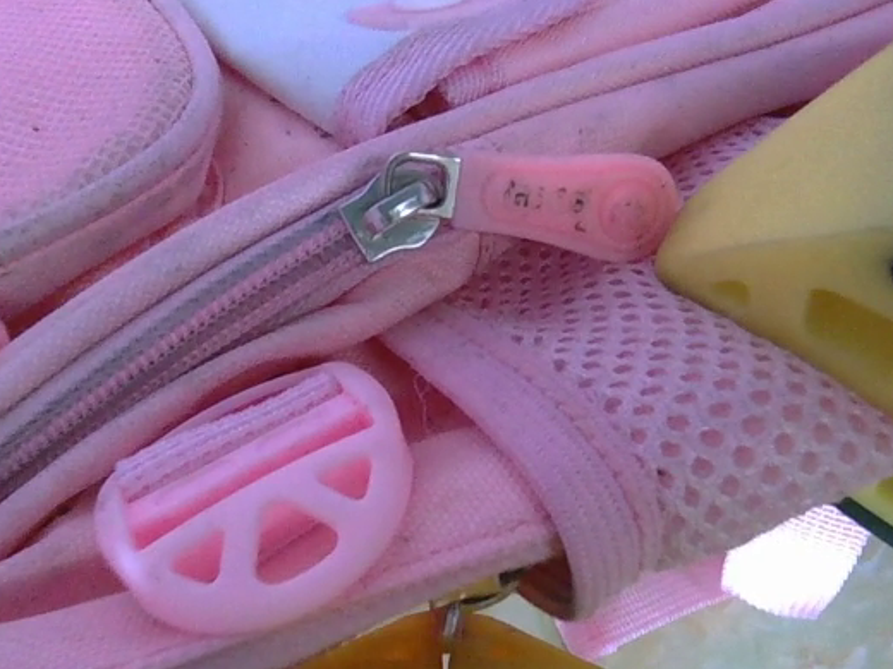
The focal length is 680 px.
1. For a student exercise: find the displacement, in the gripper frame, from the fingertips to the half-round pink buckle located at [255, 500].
left 0.018 meters, then up 0.033 meters, then back 0.018 meters
